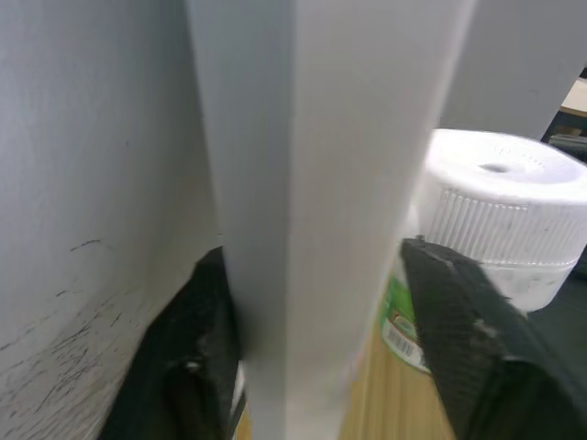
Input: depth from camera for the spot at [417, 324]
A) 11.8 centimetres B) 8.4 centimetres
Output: B) 8.4 centimetres
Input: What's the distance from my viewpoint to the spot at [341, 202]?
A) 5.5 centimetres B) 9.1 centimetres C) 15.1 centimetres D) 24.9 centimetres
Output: A) 5.5 centimetres
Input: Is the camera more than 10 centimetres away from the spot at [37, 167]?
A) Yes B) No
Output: B) No
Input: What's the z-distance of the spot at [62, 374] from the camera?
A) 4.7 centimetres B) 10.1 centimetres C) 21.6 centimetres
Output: B) 10.1 centimetres
